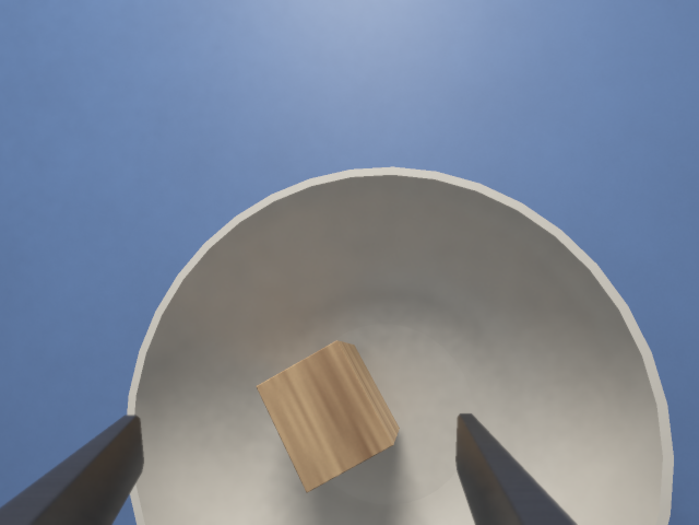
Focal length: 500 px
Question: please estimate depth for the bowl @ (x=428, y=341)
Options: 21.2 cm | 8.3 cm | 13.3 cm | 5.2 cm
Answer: 21.2 cm

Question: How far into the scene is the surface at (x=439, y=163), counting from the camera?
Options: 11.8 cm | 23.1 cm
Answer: 23.1 cm

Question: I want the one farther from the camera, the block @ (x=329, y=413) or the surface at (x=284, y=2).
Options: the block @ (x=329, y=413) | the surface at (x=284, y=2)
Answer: the surface at (x=284, y=2)

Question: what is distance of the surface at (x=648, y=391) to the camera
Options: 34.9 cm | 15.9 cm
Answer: 15.9 cm

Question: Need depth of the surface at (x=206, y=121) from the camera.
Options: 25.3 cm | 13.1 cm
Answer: 25.3 cm

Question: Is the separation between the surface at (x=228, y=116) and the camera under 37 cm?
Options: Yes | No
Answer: Yes

